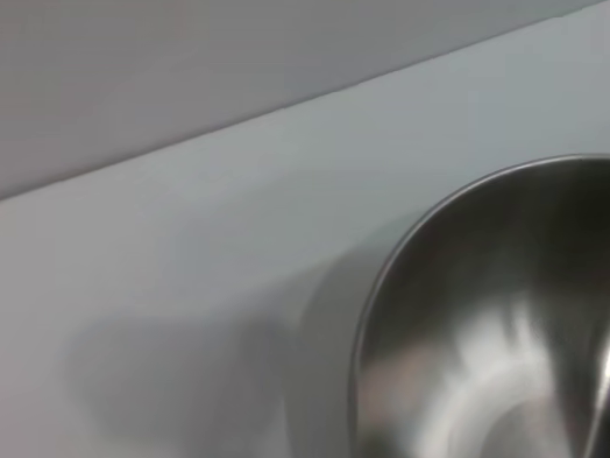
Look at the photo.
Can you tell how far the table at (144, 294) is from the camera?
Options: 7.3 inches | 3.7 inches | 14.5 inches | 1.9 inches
14.5 inches
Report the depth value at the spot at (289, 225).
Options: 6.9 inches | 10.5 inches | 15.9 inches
15.9 inches
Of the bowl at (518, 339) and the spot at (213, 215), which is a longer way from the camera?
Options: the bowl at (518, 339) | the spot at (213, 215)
the spot at (213, 215)
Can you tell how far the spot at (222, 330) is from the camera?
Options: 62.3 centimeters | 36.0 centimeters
36.0 centimeters
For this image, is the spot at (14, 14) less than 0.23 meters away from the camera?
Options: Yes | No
No
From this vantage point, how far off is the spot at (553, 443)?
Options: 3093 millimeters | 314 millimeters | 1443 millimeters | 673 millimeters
314 millimeters
